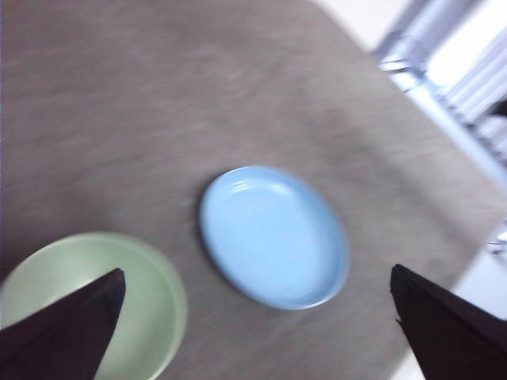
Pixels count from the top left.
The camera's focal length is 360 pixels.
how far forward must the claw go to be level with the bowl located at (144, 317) 176 mm from the fingertips.
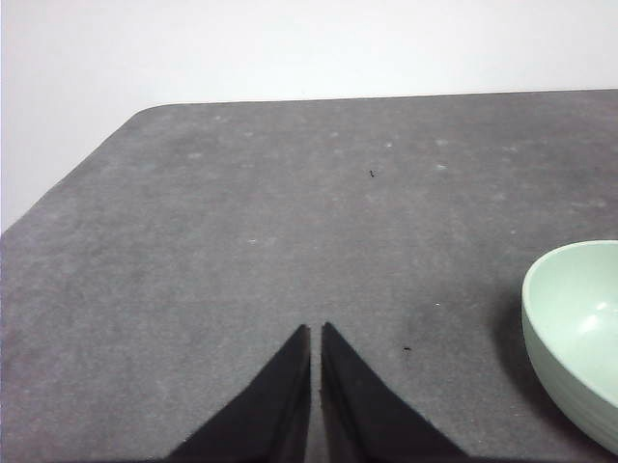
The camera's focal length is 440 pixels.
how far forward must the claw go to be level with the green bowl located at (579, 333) 124 mm from the fingertips.
